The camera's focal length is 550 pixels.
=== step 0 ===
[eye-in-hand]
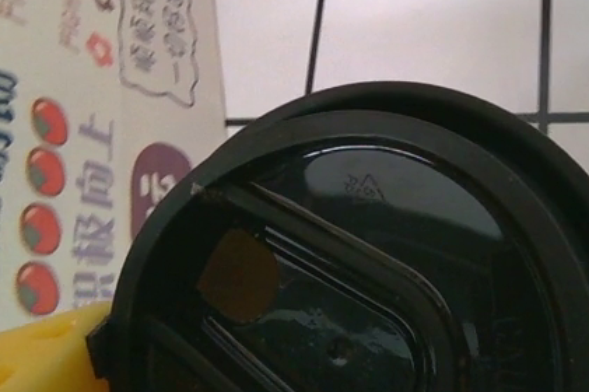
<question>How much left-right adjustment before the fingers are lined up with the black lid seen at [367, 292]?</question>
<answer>2mm left.</answer>
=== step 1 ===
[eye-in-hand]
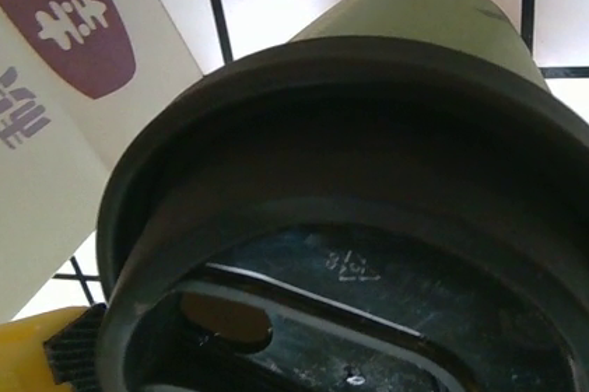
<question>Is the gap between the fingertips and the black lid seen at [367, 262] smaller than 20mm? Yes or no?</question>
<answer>No.</answer>
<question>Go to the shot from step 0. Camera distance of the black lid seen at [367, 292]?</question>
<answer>Roughly 81mm.</answer>
